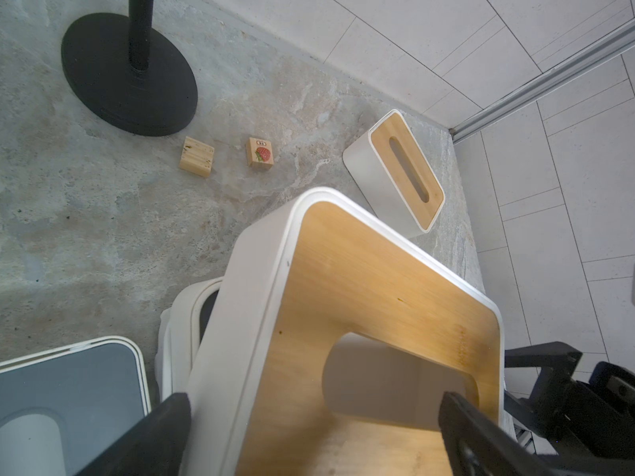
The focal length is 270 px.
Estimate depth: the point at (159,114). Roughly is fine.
~27 centimetres
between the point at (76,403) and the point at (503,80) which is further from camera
the point at (503,80)
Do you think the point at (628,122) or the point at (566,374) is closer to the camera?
the point at (566,374)
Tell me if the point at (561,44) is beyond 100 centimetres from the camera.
nope
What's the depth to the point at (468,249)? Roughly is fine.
~63 centimetres
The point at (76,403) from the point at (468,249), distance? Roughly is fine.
~69 centimetres
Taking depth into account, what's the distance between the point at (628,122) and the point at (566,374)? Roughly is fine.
~59 centimetres
